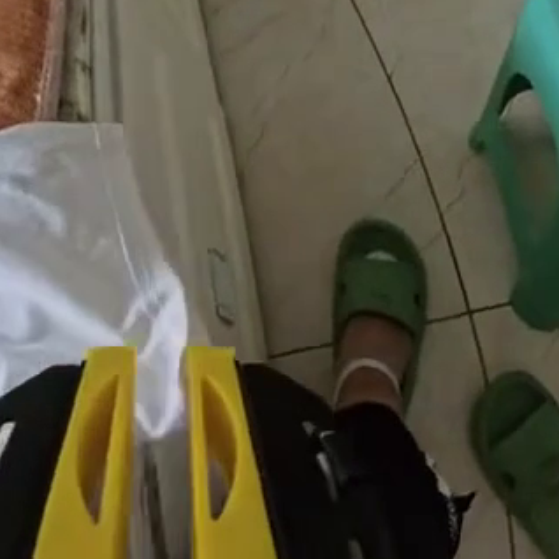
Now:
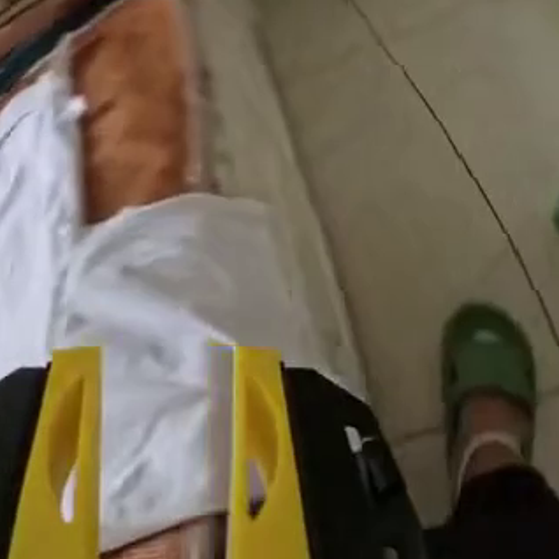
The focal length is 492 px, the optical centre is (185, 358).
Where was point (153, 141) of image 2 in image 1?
[10, 49]
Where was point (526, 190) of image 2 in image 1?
[444, 104]
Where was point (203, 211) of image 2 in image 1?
[44, 143]
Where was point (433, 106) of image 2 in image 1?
[358, 3]
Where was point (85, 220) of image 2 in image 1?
out of view
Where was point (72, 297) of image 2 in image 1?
out of view
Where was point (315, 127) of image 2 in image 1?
[229, 14]
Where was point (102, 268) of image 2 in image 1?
out of view
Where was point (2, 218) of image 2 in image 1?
out of view
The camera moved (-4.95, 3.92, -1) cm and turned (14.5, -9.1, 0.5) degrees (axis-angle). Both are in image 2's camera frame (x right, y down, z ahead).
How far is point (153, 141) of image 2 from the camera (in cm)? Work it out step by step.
Same point in image 1: (10, 49)
Lens distortion: too large to triangulate
Depth ≈ 36.9 cm
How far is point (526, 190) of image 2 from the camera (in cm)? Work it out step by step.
Same point in image 1: (444, 104)
Lens distortion: too large to triangulate
Depth ≈ 64.0 cm
